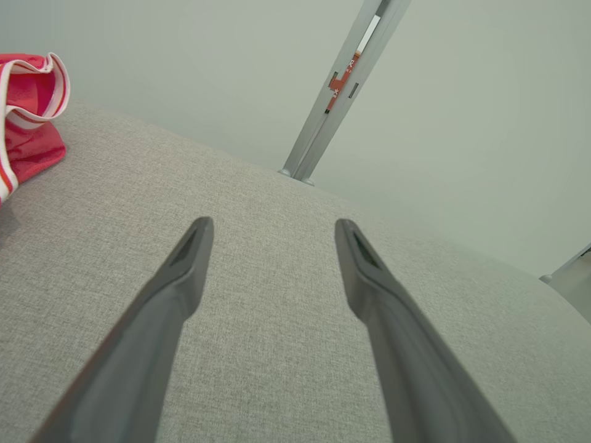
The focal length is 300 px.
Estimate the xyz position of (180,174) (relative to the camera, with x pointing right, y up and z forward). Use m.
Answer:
(-0.130, 0.054, 0.328)

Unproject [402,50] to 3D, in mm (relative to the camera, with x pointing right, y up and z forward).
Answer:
(224, 359, 641)

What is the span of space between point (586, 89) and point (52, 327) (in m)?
1.05

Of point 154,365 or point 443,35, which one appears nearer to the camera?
point 154,365

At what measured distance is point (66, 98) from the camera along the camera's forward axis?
0.802ft

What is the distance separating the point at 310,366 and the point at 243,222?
14.9cm

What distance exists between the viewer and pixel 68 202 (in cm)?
22.8

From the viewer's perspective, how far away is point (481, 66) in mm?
672

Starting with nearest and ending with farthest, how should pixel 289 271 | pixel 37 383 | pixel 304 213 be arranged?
pixel 37 383 → pixel 289 271 → pixel 304 213

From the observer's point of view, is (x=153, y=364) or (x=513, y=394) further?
(x=513, y=394)

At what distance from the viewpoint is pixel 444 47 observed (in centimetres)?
64.3

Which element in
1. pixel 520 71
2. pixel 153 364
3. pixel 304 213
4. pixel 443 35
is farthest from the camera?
pixel 520 71

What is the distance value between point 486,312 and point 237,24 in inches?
25.56

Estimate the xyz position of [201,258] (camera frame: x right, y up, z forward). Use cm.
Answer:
(-2.8, -1.1, 8.7)

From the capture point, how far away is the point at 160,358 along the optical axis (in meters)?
0.06

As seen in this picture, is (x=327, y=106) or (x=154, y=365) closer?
(x=154, y=365)

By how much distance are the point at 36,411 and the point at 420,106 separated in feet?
2.62

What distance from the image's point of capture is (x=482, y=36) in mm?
636

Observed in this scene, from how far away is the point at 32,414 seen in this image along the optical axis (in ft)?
0.44

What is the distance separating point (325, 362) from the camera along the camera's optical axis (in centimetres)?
23.1

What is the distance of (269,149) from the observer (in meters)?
0.75

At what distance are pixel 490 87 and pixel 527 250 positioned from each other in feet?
1.94

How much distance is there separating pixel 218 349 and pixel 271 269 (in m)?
0.09
